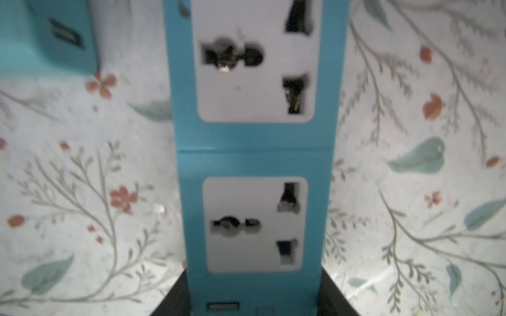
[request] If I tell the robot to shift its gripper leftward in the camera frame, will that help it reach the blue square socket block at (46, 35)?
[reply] yes
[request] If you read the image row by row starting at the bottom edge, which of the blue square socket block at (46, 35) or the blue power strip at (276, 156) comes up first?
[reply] the blue power strip
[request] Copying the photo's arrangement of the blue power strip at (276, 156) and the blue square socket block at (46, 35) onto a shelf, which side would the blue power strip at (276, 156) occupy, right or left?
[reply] right
